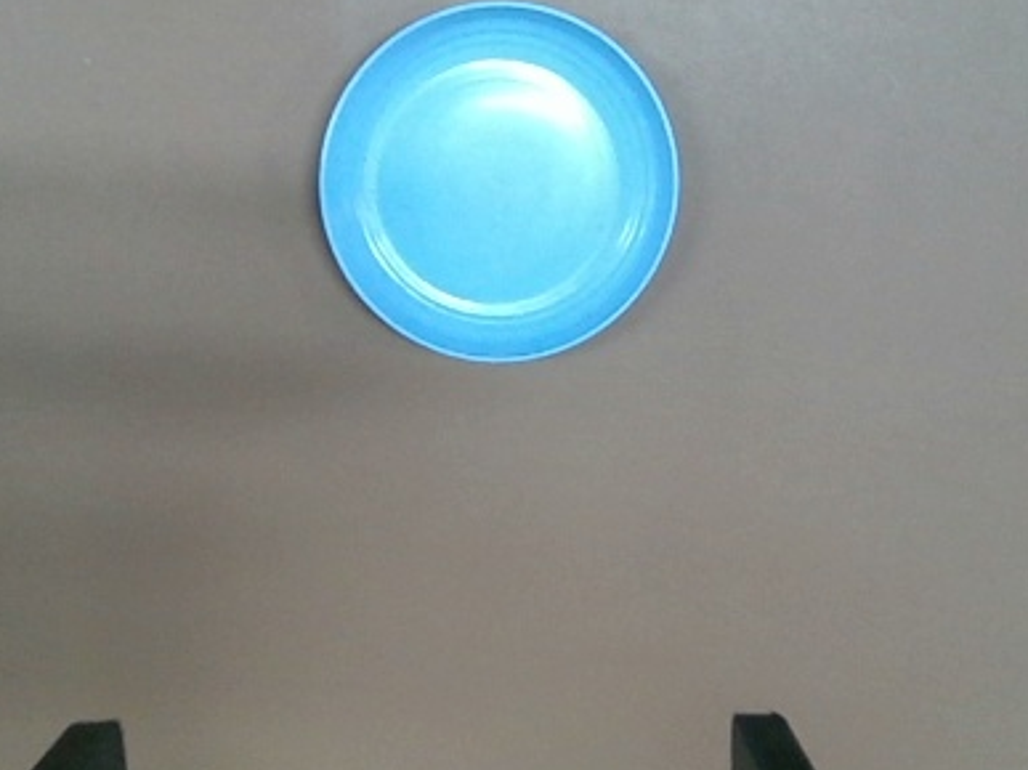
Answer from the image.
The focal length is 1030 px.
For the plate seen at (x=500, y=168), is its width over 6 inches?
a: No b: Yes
b: Yes

